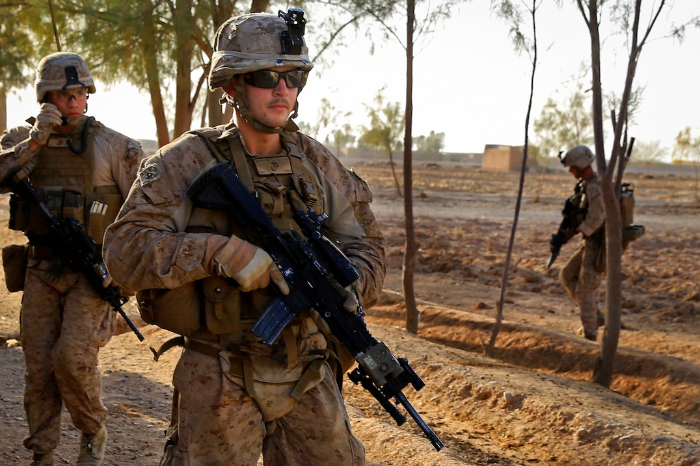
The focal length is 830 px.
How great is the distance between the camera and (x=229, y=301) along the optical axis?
98.8 inches

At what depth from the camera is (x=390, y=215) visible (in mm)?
23015

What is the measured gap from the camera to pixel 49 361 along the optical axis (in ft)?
12.8

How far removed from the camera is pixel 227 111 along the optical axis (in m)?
8.63

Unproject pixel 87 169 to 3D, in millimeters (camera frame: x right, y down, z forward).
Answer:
(-1291, -314, 4062)

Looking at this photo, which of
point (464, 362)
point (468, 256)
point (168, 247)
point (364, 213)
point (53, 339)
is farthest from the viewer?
point (468, 256)

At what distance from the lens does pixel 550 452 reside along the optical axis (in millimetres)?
5450

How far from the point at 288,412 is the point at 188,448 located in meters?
0.33

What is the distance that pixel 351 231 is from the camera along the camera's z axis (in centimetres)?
283

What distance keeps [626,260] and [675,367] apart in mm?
7209

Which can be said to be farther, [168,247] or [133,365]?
[133,365]

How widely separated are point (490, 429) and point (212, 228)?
151 inches

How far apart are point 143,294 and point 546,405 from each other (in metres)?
4.00

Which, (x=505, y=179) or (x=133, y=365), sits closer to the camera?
(x=133, y=365)

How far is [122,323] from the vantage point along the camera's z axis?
7.95 metres

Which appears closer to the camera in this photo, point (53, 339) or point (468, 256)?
point (53, 339)

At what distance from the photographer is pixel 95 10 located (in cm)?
946

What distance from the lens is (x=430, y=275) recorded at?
13.5 metres

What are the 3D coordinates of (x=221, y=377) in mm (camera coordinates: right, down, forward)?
(-397, 446, 2551)

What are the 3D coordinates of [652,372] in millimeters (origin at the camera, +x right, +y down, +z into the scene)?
(2781, 1278, 7587)

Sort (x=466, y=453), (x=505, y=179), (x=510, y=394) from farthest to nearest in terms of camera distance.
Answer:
(x=505, y=179) → (x=510, y=394) → (x=466, y=453)

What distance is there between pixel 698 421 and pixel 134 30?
23.0ft

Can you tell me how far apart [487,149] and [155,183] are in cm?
7715
